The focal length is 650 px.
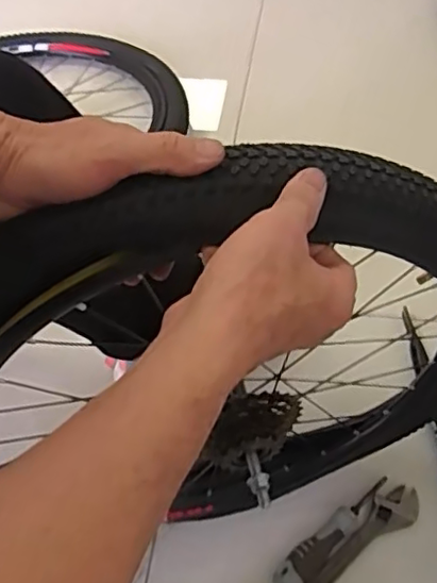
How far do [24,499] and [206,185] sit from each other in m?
0.20

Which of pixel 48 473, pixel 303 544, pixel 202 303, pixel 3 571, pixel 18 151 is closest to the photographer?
pixel 3 571

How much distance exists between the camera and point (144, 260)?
40.8 centimetres

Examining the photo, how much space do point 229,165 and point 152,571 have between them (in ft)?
1.78

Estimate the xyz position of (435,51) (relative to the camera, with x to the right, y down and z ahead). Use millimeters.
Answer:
(406, -449, 1138)

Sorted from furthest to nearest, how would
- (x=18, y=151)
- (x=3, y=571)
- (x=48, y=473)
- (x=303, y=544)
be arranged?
(x=303, y=544) > (x=18, y=151) > (x=48, y=473) > (x=3, y=571)

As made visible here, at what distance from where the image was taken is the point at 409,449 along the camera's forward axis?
0.76m

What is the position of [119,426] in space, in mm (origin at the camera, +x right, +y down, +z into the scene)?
(-39, 53, 271)

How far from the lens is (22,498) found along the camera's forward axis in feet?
0.82

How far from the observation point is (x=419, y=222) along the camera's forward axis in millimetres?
412

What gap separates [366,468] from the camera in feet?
2.47

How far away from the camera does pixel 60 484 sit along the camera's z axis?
252 mm

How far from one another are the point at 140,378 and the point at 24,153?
15.7 centimetres

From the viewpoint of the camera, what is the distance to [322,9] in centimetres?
125.7

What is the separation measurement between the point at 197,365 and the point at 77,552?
8.4 cm

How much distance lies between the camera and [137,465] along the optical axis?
0.852ft

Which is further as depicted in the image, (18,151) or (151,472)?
(18,151)

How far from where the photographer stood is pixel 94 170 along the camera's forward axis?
1.203 ft

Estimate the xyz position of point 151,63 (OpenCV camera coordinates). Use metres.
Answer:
(-0.120, -0.416, 1.157)

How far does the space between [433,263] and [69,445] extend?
0.29 metres

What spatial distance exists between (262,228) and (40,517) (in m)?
0.17

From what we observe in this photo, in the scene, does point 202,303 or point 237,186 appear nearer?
point 202,303

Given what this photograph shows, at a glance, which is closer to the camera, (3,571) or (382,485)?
(3,571)
